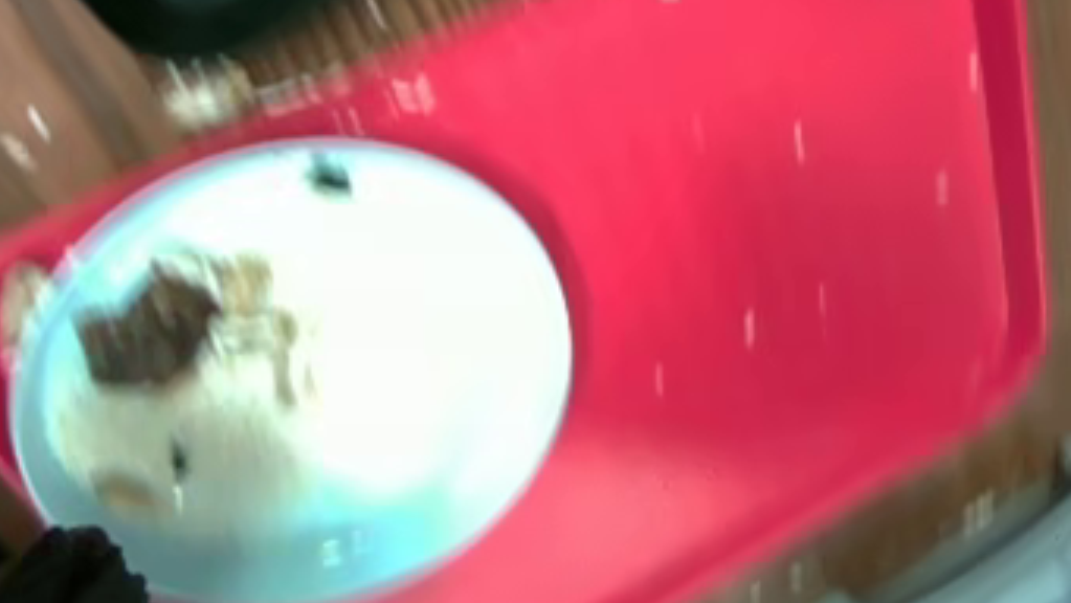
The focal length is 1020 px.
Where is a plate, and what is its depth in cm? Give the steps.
Location: (419, 265)
Edge pixels: (14, 376), (570, 376)
Span in pixels = 570 − 14 = 556 px
Actual span ≈ 18.8 cm
Depth = focal length × actual span / span in pixels = 1020 × 18.8 / 556 = 34.5 cm
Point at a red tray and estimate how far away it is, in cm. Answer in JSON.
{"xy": [739, 108], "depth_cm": 39.4}
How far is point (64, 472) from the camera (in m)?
0.338
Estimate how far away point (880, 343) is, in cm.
47.9
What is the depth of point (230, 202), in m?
0.325
